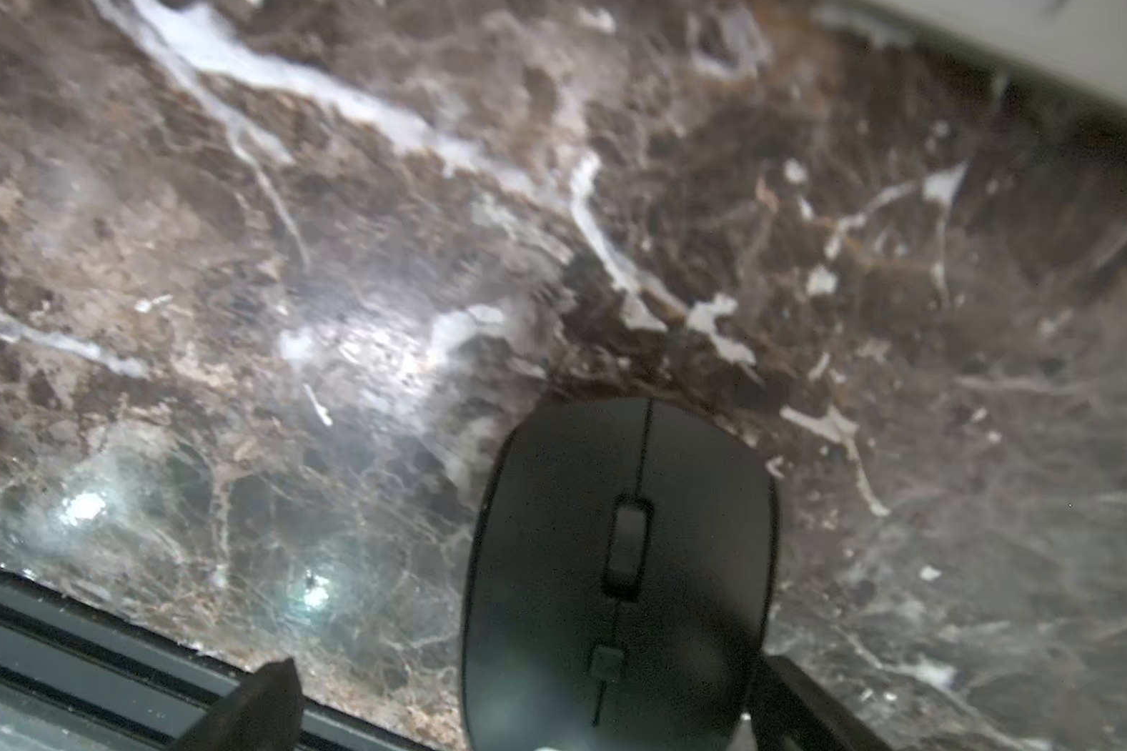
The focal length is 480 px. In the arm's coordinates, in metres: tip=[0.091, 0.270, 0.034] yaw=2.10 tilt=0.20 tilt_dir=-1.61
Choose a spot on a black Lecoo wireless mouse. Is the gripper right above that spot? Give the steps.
Black Lecoo wireless mouse: pixel (614, 617)
Where the gripper would land: (528, 684)
Error right in the image ≈ 0.015 m
Error up in the image ≈ 0.016 m
Image right, in the arm's axes = (cos(yaw), sin(yaw)) = (cos(2.10), sin(2.10)) = (-0.505, 0.863)
Image up, in the arm's axes = (-sin(yaw), cos(yaw)) = (-0.863, -0.505)
Move = error right × image right + error up × image up = 0.015 × (-0.505, 0.863) + 0.016 × (-0.863, -0.505) = (-0.021, 0.005) m
Target = tip + move = (0.091, 0.270) + (-0.021, 0.005) = (0.070, 0.275) m
Distance to move = √((-0.021)² + 0.005²) = 0.022 m
Lined up (within 0.02 m)? 0.022 ≥ 0.02, so no
